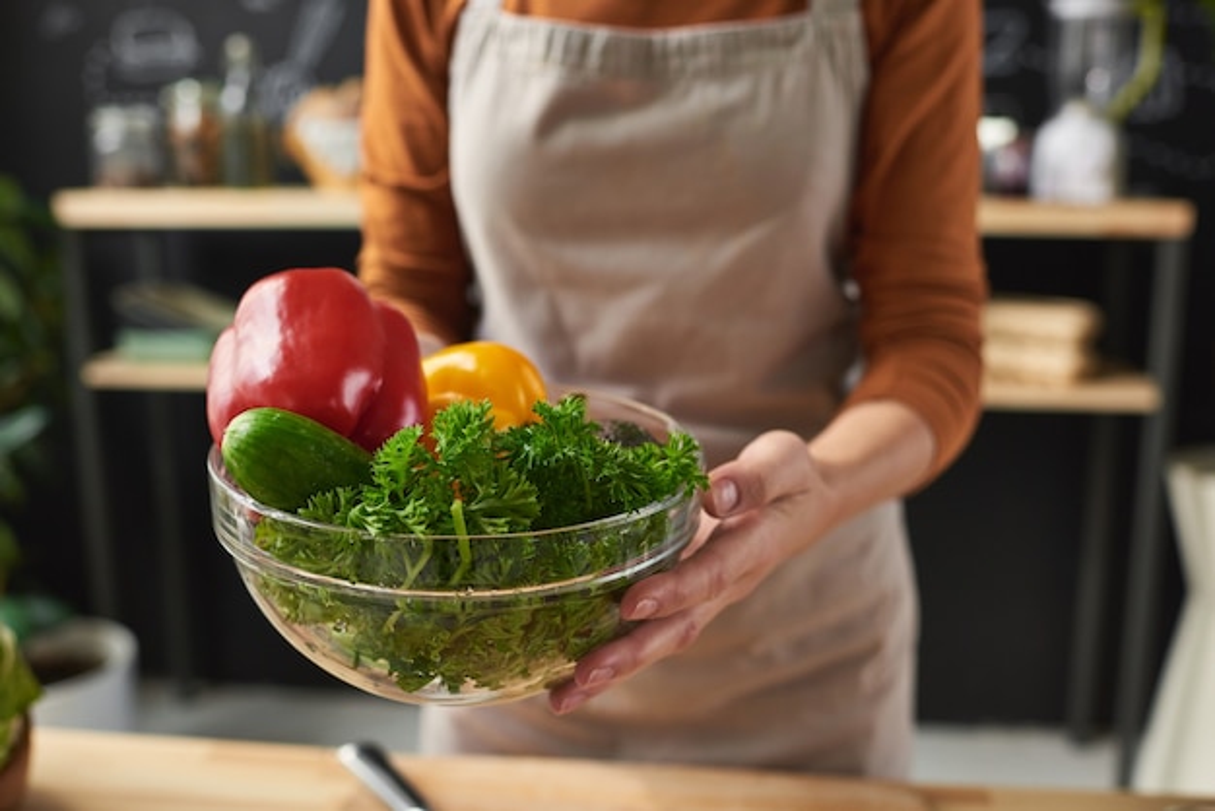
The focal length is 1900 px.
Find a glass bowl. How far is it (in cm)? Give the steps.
Position in the image: (437, 614)
Edges: (259, 606), (678, 555)
Size in the image = sqrt((678 - 259)^2 + (606 - 555)^2) = 422 px
Physical size ≈ 18.7 cm
Depth = focal length * physical size / size in the image = 1900 * 18.7 / 422 = 84.2 cm
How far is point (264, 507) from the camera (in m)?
0.838
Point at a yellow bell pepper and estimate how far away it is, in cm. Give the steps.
Position in the image: (484, 381)
Edges: (422, 365), (546, 394)
Size in the image = sqrt((546 - 422)^2 + (394 - 365)^2) = 127 px
Physical size ≈ 6.5 cm
Depth = focal length * physical size / size in the image = 1900 * 6.5 / 127 = 97.2 cm
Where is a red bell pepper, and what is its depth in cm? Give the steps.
Position in the image: (319, 357)
Edges: (218, 340), (422, 375)
Size in the image = sqrt((422 - 218)^2 + (375 - 340)^2) = 207 px
Physical size ≈ 9.9 cm
Depth = focal length * physical size / size in the image = 1900 * 9.9 / 207 = 90.9 cm
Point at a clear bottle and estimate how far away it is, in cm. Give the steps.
Position in the image: (243, 117)
Edges: (237, 33), (247, 185)
Size in the image = sqrt((247 - 237)^2 + (185 - 33)^2) = 152 px
Physical size ≈ 20.4 cm
Depth = focal length * physical size / size in the image = 1900 * 20.4 / 152 = 255.0 cm
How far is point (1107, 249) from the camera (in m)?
2.562
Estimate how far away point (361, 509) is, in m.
0.811
